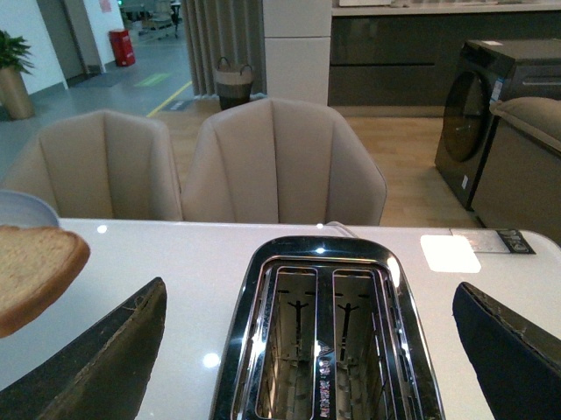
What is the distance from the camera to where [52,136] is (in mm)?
850

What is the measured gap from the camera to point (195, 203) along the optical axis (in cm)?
80.4

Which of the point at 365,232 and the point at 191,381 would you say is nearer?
the point at 191,381

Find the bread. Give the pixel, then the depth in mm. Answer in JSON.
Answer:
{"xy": [31, 267], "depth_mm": 237}

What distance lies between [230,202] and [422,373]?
27.78 inches

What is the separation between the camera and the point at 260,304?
1.000 ft

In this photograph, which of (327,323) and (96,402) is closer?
(96,402)

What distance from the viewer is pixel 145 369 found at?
3.42 inches

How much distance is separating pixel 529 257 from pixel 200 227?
63.9cm

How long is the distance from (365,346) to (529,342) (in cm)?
31.8

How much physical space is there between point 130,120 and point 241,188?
31.6 centimetres

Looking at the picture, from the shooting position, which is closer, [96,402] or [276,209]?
[96,402]

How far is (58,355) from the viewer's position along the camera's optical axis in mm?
69

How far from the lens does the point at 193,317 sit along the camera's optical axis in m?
0.53

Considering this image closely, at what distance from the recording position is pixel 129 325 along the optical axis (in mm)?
78

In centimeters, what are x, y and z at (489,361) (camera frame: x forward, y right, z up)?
(8.4, 5.1, -3.6)

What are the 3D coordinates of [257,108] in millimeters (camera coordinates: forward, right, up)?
(864, -57, 262)

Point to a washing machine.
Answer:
[487,114]

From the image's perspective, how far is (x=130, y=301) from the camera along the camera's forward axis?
0.283ft

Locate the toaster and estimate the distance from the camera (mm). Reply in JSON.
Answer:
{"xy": [328, 332], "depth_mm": 275}
